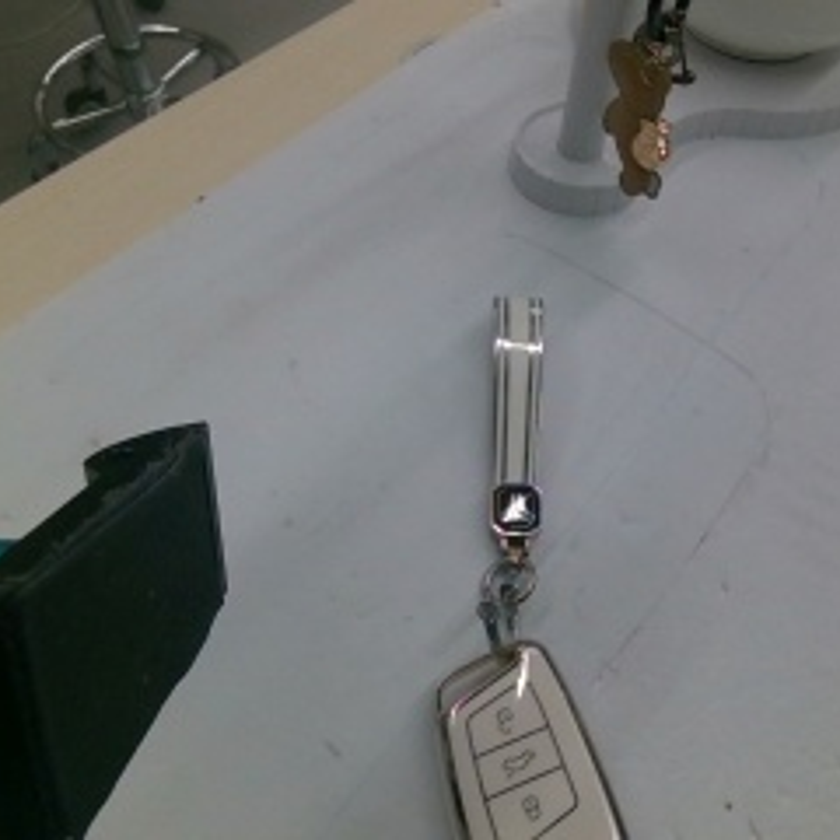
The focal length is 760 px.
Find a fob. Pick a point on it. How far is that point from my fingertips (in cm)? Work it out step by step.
Where the fingertips would meet: at (548, 470), depth: about 11.4 cm
Fob: at (526, 778), depth: about 19.3 cm
Ahead = object depth - fingertip depth = 19.3 - 11.4 = 7.9 cm
Right of the fingertips: about 0.1 cm
Down from the fingertips: about 8.4 cm
Straight-line distance = sqrt(ahead^2 + right^2 + down^2) = sqrt(7.9^2 + 0.1^2 + 8.4^2) = 11.5 cm
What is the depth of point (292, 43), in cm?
41.2
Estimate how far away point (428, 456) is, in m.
0.259
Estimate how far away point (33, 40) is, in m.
1.381
